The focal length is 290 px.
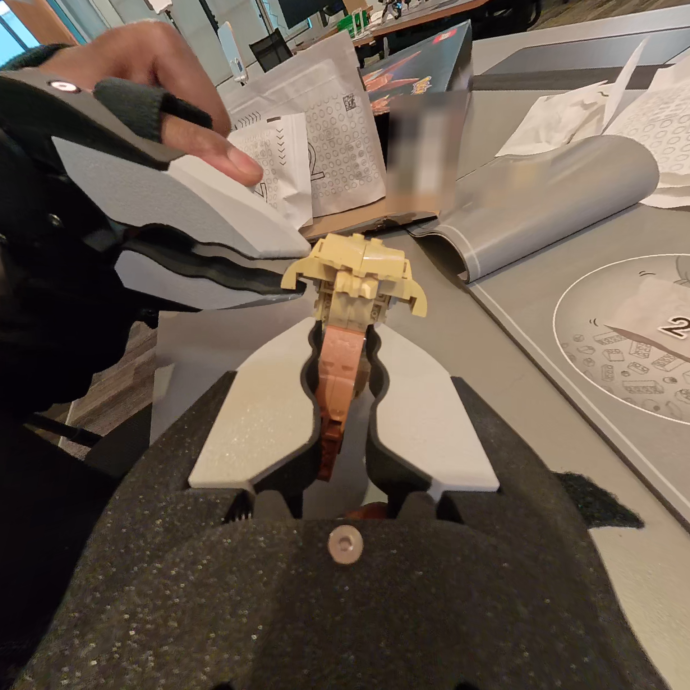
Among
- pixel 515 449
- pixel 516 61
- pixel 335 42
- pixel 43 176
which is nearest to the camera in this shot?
pixel 515 449

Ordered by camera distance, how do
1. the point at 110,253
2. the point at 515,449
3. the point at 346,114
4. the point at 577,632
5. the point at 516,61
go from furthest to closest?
the point at 516,61, the point at 346,114, the point at 110,253, the point at 515,449, the point at 577,632

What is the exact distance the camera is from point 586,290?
176mm

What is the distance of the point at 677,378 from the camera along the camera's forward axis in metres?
0.134

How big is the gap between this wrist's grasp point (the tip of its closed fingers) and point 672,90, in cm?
34.1

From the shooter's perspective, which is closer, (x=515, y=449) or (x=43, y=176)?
(x=515, y=449)

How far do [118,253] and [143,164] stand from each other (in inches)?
2.02

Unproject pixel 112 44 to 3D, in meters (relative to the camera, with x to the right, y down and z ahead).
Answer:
(-0.095, -0.123, 0.119)

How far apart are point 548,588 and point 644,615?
10.6cm

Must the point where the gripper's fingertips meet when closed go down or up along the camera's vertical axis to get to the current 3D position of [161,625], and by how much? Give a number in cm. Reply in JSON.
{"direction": "down", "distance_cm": 4.9}

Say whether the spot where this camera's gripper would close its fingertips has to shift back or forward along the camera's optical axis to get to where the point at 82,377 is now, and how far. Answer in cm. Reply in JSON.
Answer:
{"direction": "forward", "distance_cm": 13.6}

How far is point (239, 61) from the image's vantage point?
5.416 feet

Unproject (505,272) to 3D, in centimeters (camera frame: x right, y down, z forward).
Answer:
(11.4, -5.1, 20.6)

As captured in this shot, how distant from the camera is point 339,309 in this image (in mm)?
113

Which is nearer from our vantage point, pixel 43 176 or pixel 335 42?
pixel 43 176

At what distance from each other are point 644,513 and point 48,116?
0.258 meters

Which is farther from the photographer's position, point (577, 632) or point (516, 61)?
point (516, 61)

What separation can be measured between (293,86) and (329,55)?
0.154 ft

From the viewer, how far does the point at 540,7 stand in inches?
78.75

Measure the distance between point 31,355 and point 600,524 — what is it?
14.84 inches

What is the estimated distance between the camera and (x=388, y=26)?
2.159m

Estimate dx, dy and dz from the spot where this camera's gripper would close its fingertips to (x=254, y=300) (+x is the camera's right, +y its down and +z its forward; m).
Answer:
(-0.042, -0.011, -0.009)

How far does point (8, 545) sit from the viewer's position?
161 millimetres

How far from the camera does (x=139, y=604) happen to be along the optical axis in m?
0.043

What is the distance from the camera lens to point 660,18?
13.89 inches

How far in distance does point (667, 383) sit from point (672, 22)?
0.501m

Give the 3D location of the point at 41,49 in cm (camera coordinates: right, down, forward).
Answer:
(-12.6, -12.2, 12.0)
